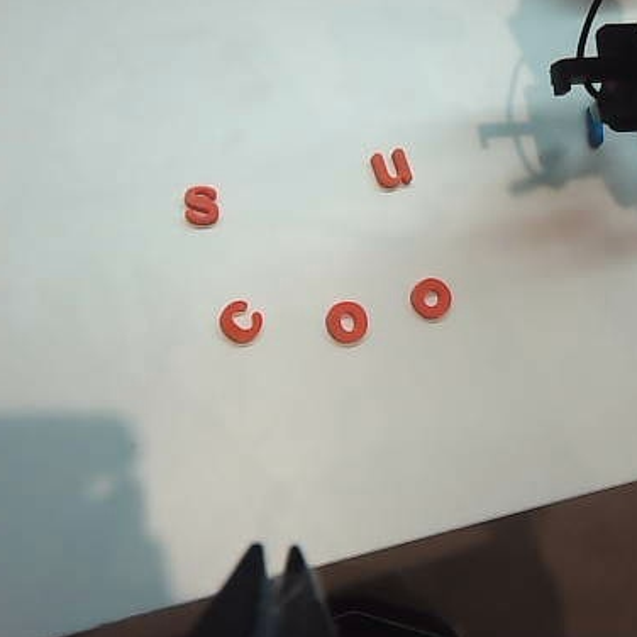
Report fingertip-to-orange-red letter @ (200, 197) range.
0.379 meters
